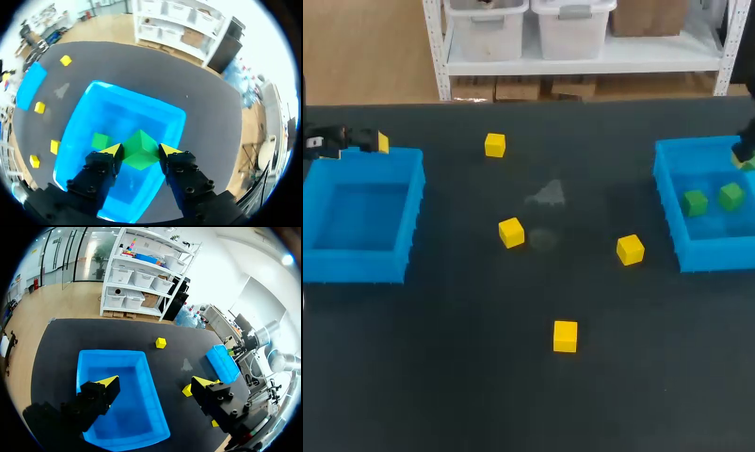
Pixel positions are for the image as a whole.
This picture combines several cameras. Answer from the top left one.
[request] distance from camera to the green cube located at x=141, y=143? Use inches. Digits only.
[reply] 3.8
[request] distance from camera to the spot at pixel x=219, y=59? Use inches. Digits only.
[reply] 37.8
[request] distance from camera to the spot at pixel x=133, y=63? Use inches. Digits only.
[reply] 10.4
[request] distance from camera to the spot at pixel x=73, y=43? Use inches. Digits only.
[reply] 13.3
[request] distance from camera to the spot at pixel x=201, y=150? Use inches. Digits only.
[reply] 7.3
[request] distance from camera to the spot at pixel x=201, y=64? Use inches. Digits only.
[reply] 46.8
